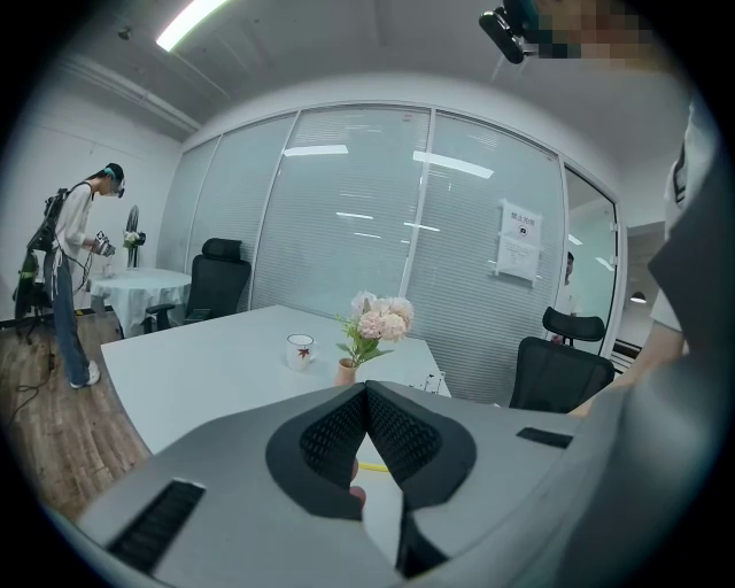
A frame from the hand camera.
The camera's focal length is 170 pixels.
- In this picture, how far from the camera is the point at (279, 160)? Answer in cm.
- 109.2 centimetres
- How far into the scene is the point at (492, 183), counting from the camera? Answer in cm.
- 89.3 centimetres
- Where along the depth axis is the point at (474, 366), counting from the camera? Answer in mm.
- 1001 millimetres
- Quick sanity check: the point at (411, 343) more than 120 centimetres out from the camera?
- No
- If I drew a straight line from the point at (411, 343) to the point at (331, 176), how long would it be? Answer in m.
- 1.207 metres
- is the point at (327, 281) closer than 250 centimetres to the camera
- Yes
